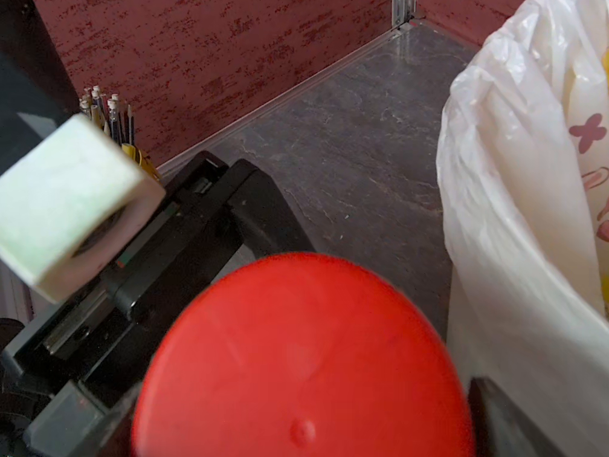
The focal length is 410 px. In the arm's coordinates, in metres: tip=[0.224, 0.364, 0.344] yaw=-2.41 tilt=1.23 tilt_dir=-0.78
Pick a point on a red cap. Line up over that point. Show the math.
Red cap: at (301, 436)
Going straight down, the gripper lands at: (311, 408)
Error right in the image ≈ 0.003 m
Error up in the image ≈ -0.012 m
Image right, in the arm's axes = (cos(yaw), sin(yaw)) = (cos(-2.41), sin(-2.41)) = (-0.744, -0.668)
Image up, in the arm's axes = (-sin(yaw), cos(yaw)) = (0.668, -0.744)
Move = error right · image right + error up · image up = 0.003 · (-0.744, -0.668) + (-0.012) · (0.668, -0.744) = (-0.010, 0.007) m
Target = tip + move = (0.224, 0.364) + (-0.010, 0.007) = (0.214, 0.371) m
Distance to move = √((-0.010)² + 0.007²) = 0.012 m
Lined up before the move (within 0.02 m)? 0.012 < 0.02, so yes
